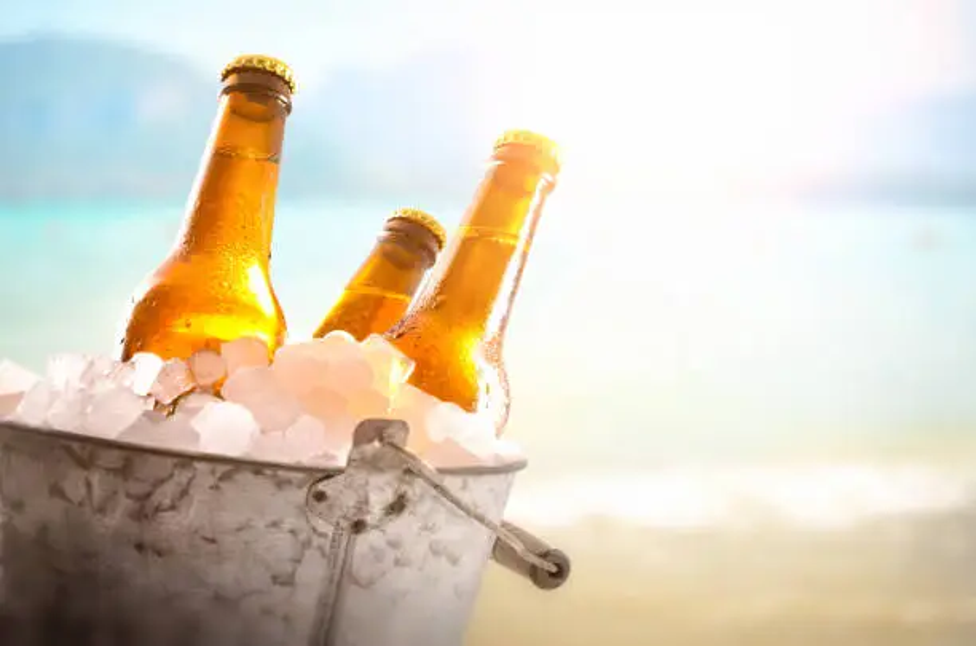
1. Can you estimate how far the bottle neck at (240, 171) is from the bucket handle at (506, 533)?
20.7 cm
2. Can you estimate how far the amber beer bottle at (224, 228) is from the gold bottle cap at (260, 67)?
7.0 cm
3. Tell me how wide the bottle neck at (240, 171) is.
3.3 cm
4. What is the distance between the camera and the bucket handle at (506, 533)?
60.6 cm
5. Give me a length estimate for the gold bottle cap at (260, 67).
2.7 cm
